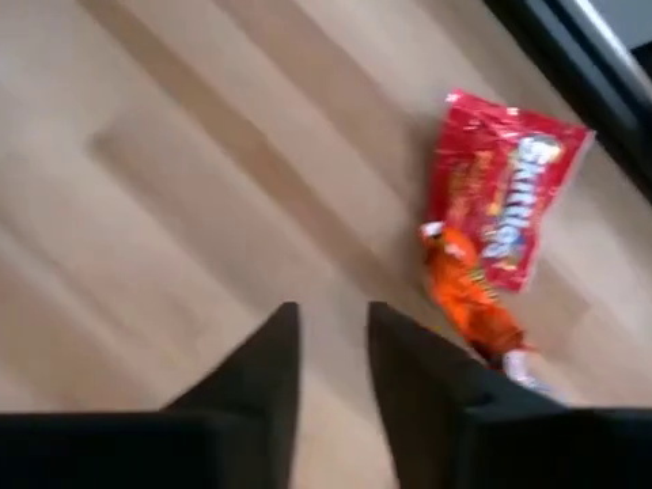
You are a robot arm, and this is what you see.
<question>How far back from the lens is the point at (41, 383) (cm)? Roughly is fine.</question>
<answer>19</answer>
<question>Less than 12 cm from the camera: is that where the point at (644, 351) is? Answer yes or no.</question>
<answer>No.</answer>
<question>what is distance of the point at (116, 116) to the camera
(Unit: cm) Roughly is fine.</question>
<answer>19</answer>
